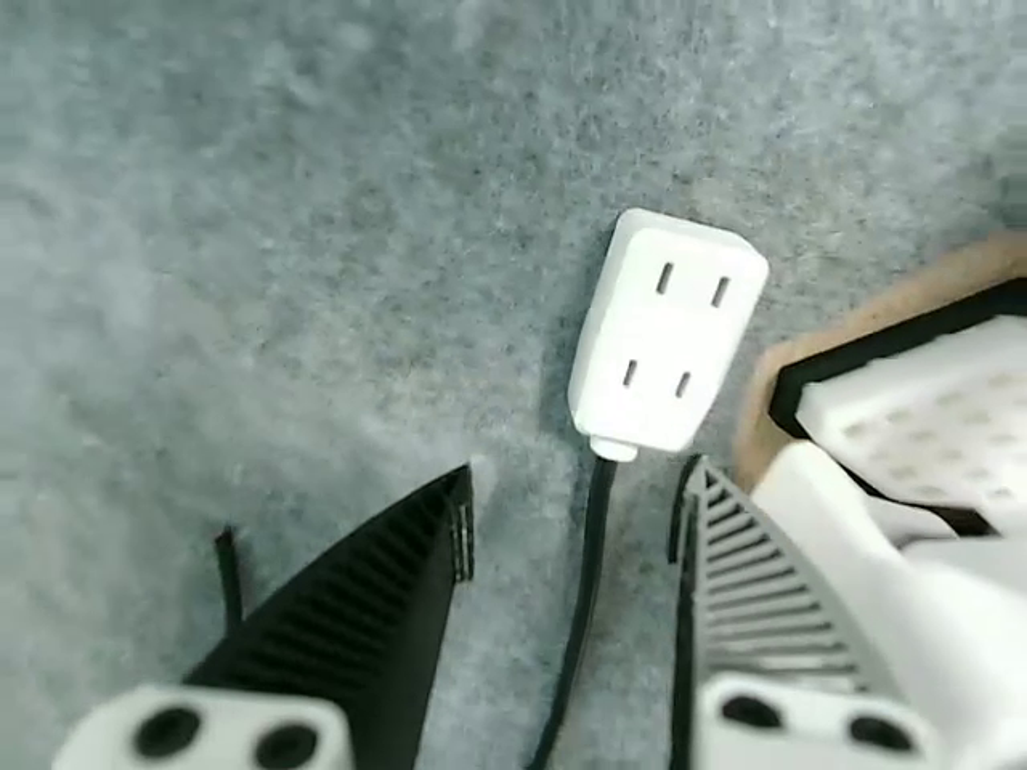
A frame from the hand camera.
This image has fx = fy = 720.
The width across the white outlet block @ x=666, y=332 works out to 1.3 inches.
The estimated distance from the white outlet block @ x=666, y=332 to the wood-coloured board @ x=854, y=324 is 2.0 inches.
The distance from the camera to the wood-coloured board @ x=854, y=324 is 6.7 inches.
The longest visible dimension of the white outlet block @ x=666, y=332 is 2.3 inches.
